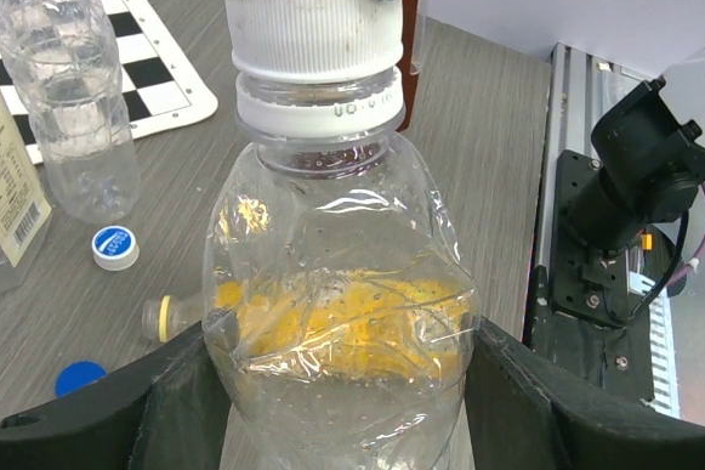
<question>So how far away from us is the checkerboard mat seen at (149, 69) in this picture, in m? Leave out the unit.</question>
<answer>0.492</answer>
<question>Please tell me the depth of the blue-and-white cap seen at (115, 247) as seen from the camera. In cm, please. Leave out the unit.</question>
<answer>37.3</answer>
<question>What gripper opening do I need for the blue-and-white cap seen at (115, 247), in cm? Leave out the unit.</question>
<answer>3.2</answer>
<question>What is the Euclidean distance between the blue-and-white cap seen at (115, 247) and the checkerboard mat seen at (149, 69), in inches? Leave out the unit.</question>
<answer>8.2</answer>
